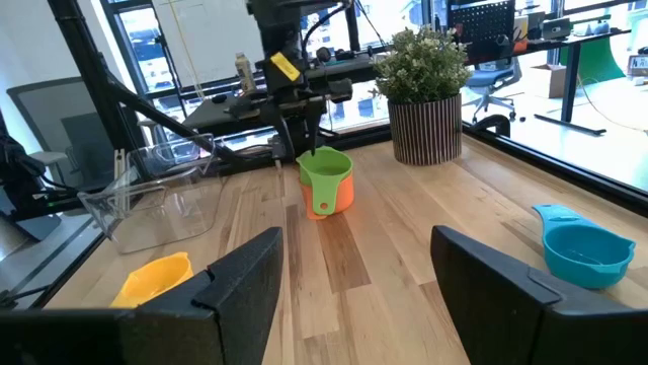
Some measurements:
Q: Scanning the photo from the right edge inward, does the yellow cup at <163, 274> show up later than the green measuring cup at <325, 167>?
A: Yes.
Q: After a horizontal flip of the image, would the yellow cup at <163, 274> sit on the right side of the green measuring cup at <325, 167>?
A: Yes.
